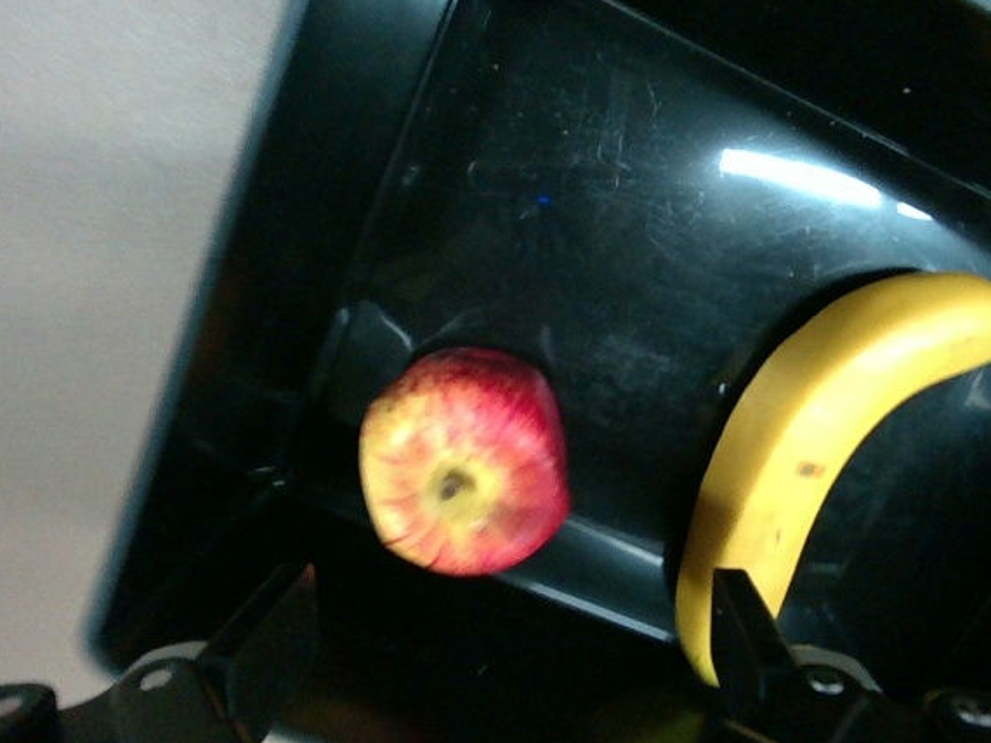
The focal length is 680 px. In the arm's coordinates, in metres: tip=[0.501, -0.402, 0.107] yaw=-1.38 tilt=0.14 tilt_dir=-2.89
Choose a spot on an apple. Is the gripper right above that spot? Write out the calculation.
Apple: pixel (465, 460)
Going straight down, the gripper lands at: (520, 523)
Error right in the picture ≈ -0.016 m
Error up in the picture ≈ 0.020 m
Picture right, in the arm's axes = (cos(yaw), sin(yaw)) = (cos(-1.38), sin(-1.38)) = (0.190, -0.982)
Picture up, in the arm's axes = (-sin(yaw), cos(yaw)) = (0.982, 0.190)
Move = error right · picture right + error up · picture up = -0.016 · (0.190, -0.982) + 0.020 · (0.982, 0.190) = (0.017, 0.020) m
New position = tip + move = (0.501, -0.402) + (0.017, 0.020) = (0.518, -0.382) m
Distance to move = √(0.017² + 0.020²) = 0.026 m
Lined up (within 0.02 m)? 0.026 ≥ 0.02, so no
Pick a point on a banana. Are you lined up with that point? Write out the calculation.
Banana: pixel (828, 431)
Going straight down, the gripper lands at: (520, 523)
Error right in the picture ≈ 0.103 m
Error up in the picture ≈ 0.019 m
Picture right, in the arm's axes = (cos(yaw), sin(yaw)) = (cos(-1.38), sin(-1.38)) = (0.190, -0.982)
Picture up, in the arm's axes = (-sin(yaw), cos(yaw)) = (0.982, 0.190)
Move = error right · picture right + error up · picture up = 0.103 · (0.190, -0.982) + 0.019 · (0.982, 0.190) = (0.038, -0.098) m
New position = tip + move = (0.501, -0.402) + (0.038, -0.098) = (0.539, -0.500) m
Distance to move = √(0.038² + (-0.098)²) = 0.105 m
Lined up (within 0.02 m)? 0.105 ≥ 0.02, so no
